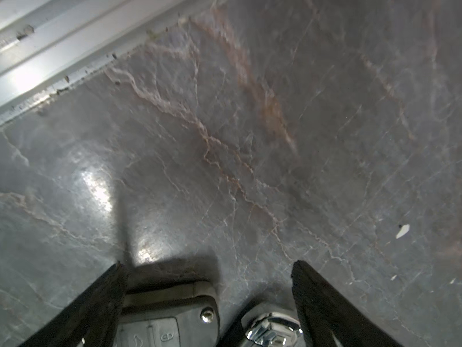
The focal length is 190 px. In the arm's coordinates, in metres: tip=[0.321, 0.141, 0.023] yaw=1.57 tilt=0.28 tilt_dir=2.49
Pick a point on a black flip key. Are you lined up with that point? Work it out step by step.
Black flip key: at (167, 315)
Spot straight below the gripper: (206, 259)
Error right in the picture: about -0.022 m
Error up in the picture: about -0.014 m
Picture right, in the arm's axes = (cos(yaw), sin(yaw)) = (cos(1.57), sin(1.57)) = (0.001, 1.000)
Picture up, in the arm's axes = (-sin(yaw), cos(yaw)) = (-1.000, 0.001)
Move = error right * picture right + error up * picture up = -0.022 * (0.001, 1.000) + (-0.014) * (-1.000, 0.001) = (0.014, -0.022) m
Goal = tip + move = (0.321, 0.141) + (0.014, -0.022) = (0.335, 0.119) m
Length of the move = sqrt(0.014^2 + (-0.022)^2) = 0.026 m
Lined up (within 0.02 m)? 0.026 >= 0.02, so no
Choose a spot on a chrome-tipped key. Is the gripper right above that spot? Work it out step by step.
Chrome-tipped key: at (271, 327)
Spot straight below the gripper: (206, 259)
Error right in the picture: about 0.035 m
Error up in the picture: about -0.037 m
Picture right, in the arm's axes = (cos(yaw), sin(yaw)) = (cos(1.57), sin(1.57)) = (0.001, 1.000)
Picture up, in the arm's axes = (-sin(yaw), cos(yaw)) = (-1.000, 0.001)
Move = error right * picture right + error up * picture up = 0.035 * (0.001, 1.000) + (-0.037) * (-1.000, 0.001) = (0.037, 0.035) m
Goal = tip + move = (0.321, 0.141) + (0.037, 0.035) = (0.358, 0.176) m
Length of the move = sqrt(0.037^2 + 0.035^2) = 0.051 m
Lined up (within 0.02 m)? 0.051 >= 0.02, so no
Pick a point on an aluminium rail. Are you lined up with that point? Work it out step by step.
Aluminium rail: at (8, 75)
Spot straight below the gripper: (206, 259)
Error right in the picture: about -0.076 m
Error up in the picture: about 0.085 m
Picture right, in the arm's axes = (cos(yaw), sin(yaw)) = (cos(1.57), sin(1.57)) = (0.001, 1.000)
Picture up, in the arm's axes = (-sin(yaw), cos(yaw)) = (-1.000, 0.001)
Move = error right * picture right + error up * picture up = -0.076 * (0.001, 1.000) + 0.085 * (-1.000, 0.001) = (-0.085, -0.076) m
Goal = tip + move = (0.321, 0.141) + (-0.085, -0.076) = (0.236, 0.065) m
Length of the move = sqrt((-0.085)^2 + (-0.076)^2) = 0.114 m
Lined up (within 0.02 m)? 0.114 >= 0.02, so no
